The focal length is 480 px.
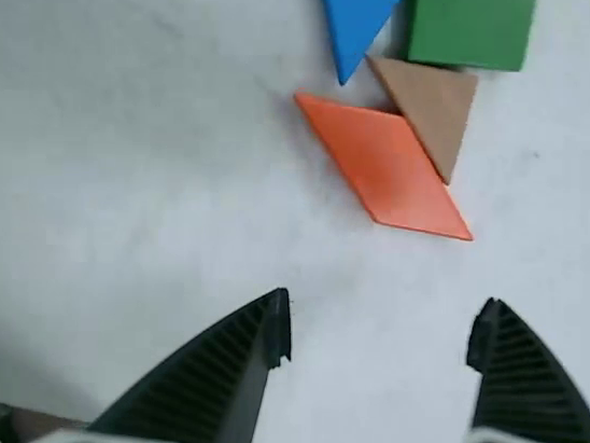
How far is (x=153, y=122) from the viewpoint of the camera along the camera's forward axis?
0.154 m

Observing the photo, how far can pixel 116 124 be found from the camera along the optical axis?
15.6 centimetres

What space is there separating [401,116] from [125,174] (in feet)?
0.296

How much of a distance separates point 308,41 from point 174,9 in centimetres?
3.9

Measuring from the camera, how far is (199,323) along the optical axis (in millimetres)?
184

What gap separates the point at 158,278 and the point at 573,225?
0.149 metres

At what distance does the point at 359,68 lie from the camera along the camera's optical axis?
0.476ft

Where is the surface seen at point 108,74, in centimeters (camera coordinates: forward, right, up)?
(15.0, -5.6, 4.4)

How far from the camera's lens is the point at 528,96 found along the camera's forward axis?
5.85 inches

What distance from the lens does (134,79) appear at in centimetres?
15.0

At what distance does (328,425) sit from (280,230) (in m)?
0.090

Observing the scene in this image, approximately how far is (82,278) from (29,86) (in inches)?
2.65

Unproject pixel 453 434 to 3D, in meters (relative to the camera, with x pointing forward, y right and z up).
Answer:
(0.201, 0.067, -0.090)

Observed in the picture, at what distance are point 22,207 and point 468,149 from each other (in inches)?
5.92

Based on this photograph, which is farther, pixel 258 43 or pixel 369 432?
pixel 369 432

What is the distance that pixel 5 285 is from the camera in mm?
182

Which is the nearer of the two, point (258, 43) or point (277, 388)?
point (258, 43)

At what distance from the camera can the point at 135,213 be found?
168mm

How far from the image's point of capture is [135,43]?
14.6 cm

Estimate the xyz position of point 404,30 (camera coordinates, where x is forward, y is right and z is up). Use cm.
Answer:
(14.4, 3.3, 5.7)
